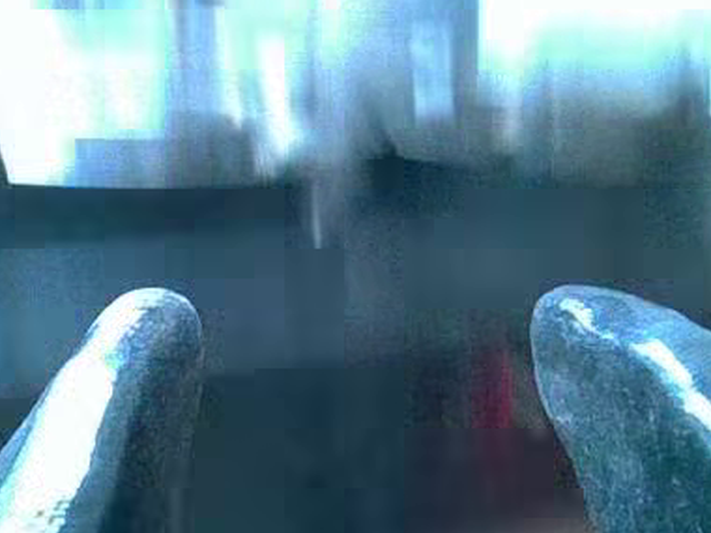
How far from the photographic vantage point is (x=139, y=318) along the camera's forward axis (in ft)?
0.278

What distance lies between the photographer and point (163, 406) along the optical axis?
0.249ft

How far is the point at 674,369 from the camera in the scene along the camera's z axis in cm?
7.4

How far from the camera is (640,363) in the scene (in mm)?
77

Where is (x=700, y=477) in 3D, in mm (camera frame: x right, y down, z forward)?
(30, 18, 67)

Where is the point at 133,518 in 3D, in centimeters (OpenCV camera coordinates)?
(-2.0, 2.3, 6.4)

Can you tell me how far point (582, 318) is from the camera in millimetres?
90

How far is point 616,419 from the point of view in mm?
81

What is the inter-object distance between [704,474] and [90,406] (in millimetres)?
54

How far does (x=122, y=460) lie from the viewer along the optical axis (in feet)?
0.203

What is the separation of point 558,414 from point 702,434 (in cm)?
3.3

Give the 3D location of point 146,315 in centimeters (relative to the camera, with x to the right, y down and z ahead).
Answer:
(-2.5, 0.6, 8.6)

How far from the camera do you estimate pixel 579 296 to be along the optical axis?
0.097 metres

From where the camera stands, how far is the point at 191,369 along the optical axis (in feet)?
0.299
